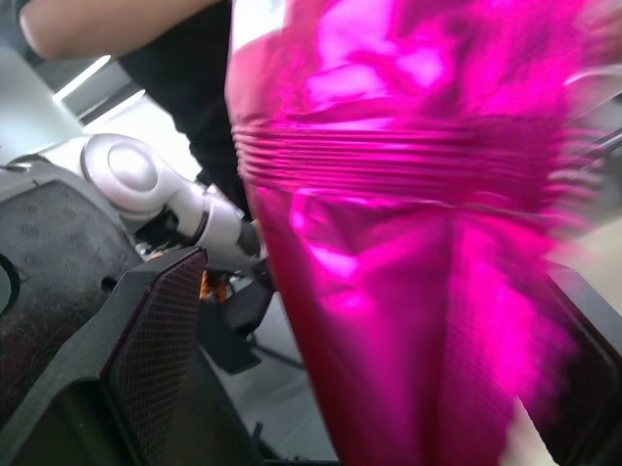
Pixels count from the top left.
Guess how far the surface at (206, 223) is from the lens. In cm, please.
I'd estimate 35.0 centimetres.

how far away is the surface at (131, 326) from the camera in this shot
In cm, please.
The camera is 6.5 centimetres from the surface at (131, 326).

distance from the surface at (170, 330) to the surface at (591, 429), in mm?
About 78 millimetres, straight-line.

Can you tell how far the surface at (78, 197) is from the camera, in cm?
Approximately 20.9 centimetres.

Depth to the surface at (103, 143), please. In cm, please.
Maybe 27.7 centimetres.

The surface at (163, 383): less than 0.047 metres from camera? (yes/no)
No

